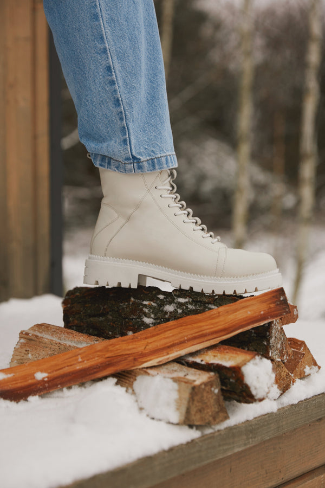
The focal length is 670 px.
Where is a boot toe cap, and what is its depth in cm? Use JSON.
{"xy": [247, 263], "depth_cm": 99.0}
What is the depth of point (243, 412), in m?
0.84
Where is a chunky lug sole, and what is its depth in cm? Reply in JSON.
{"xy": [176, 278], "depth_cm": 99.7}
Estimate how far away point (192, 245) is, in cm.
99.0
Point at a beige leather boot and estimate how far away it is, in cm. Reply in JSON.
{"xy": [165, 242], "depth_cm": 98.8}
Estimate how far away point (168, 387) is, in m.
0.80
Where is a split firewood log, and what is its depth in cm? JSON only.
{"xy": [162, 309], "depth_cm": 99.7}
